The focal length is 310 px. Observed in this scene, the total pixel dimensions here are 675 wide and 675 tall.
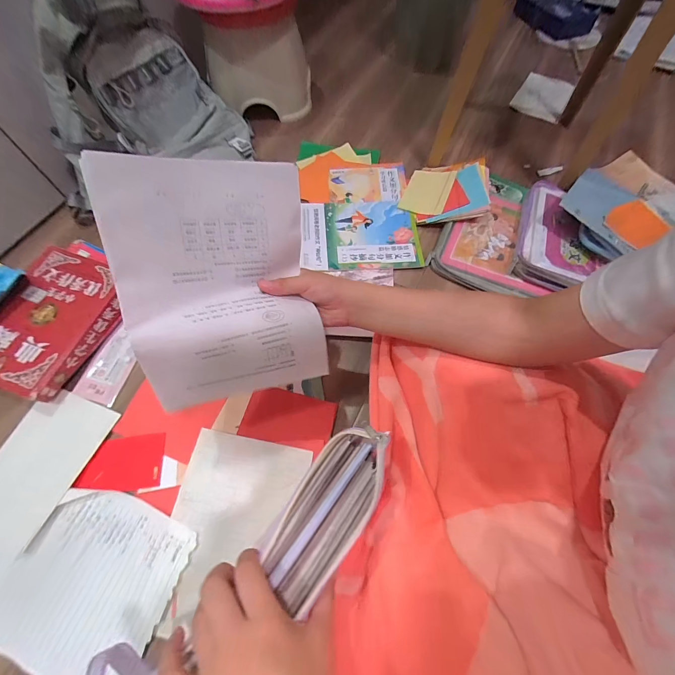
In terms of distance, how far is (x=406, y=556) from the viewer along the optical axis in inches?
13.00

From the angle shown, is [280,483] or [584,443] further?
[280,483]

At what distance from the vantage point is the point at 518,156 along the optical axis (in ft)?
2.64

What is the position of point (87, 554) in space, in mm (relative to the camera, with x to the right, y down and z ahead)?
(-351, 306, 442)

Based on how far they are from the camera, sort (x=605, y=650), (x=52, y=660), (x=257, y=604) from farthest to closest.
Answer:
(x=52, y=660), (x=605, y=650), (x=257, y=604)

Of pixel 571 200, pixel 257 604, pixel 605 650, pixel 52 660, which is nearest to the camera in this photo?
pixel 257 604

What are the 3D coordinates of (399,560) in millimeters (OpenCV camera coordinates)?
(65, 233, 328)

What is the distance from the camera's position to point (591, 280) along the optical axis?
0.30 metres

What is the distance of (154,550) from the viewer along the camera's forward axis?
17.14 inches

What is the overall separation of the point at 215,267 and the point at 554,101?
42.24 inches

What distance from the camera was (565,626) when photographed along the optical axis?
0.859 feet

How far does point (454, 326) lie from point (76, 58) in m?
0.83

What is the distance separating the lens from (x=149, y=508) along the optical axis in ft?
1.51

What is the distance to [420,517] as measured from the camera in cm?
35.9

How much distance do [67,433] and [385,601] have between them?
21.11 inches

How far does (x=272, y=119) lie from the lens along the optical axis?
85.4cm

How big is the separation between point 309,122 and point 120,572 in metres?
1.07

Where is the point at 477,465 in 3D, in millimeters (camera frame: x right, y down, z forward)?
(167, 152, 374)

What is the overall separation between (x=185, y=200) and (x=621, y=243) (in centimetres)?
70.2

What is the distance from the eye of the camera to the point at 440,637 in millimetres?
279

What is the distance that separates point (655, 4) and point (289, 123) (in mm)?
962

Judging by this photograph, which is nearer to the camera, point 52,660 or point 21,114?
point 52,660

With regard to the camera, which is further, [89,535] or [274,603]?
[89,535]
